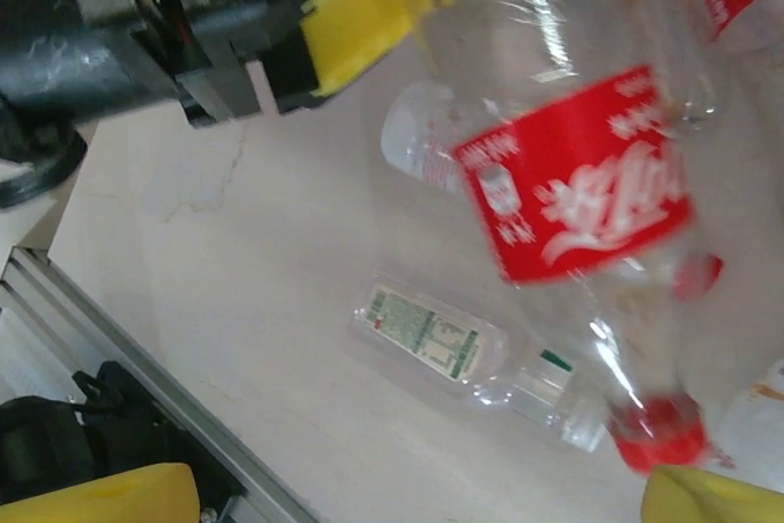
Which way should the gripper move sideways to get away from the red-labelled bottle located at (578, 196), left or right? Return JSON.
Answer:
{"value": "left"}
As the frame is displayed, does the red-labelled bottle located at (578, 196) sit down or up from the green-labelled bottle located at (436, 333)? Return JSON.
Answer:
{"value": "up"}
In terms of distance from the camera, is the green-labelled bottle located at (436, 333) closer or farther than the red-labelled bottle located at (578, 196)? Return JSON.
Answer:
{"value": "farther"}
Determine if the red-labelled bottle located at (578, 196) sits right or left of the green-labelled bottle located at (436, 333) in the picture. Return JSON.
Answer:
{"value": "right"}
